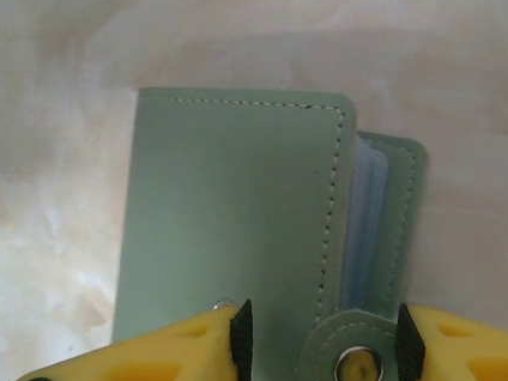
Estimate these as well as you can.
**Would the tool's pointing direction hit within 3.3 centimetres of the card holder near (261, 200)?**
Yep.

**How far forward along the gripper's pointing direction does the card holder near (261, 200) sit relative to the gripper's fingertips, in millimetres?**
19 millimetres.

